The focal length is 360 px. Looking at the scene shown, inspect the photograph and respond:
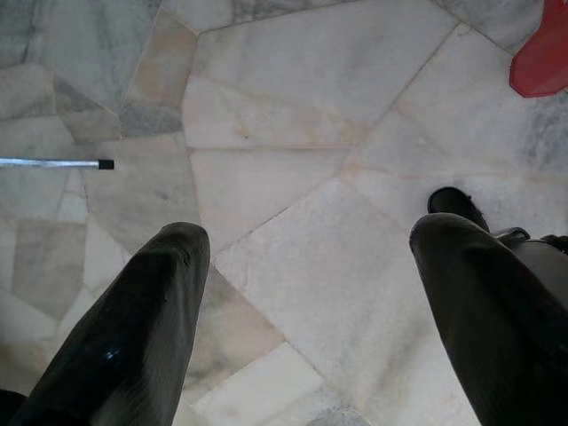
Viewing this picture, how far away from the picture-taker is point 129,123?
0.786 meters

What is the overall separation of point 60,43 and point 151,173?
39.5cm

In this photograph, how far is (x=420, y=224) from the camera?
10.0 cm

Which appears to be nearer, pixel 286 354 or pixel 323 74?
pixel 323 74

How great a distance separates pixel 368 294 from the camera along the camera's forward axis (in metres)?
0.651

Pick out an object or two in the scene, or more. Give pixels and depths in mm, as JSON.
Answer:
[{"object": "pale marble floor", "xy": [285, 116], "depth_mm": 668}]

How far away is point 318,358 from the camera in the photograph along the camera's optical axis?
695 millimetres

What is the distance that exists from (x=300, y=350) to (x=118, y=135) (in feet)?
1.993

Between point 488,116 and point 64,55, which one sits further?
point 64,55

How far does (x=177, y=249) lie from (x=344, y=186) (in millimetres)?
587

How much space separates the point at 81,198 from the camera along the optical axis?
86.0 centimetres

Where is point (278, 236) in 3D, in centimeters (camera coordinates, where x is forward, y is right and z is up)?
(69.5, -2.0, -4.4)

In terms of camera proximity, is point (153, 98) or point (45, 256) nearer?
point (153, 98)

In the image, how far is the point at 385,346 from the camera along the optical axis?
0.651 meters

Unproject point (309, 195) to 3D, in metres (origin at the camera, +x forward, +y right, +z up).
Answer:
(0.669, 0.038, 0.034)

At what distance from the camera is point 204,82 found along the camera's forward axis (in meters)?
0.712

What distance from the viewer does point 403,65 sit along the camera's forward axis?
0.602m

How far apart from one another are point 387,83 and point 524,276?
607 millimetres
